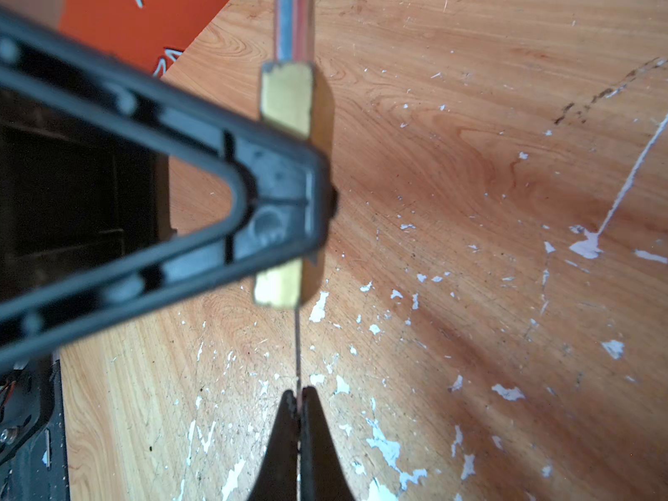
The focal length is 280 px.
**Question:** Checking: how far is the point at (503,392) from my camera right now?
A. 78 mm
B. 142 mm
**Answer:** B

**Question:** Checking: how far is the point at (214,355) from my camera right now?
A. 198 mm
B. 299 mm
**Answer:** A

**Question:** Checking: how far is the point at (450,106) from my camera right now?
A. 342 mm
B. 211 mm
**Answer:** B

**Question:** Checking: how far is the point at (631,80) from my camera right now?
A. 60 mm
B. 103 mm
C. 177 mm
**Answer:** C

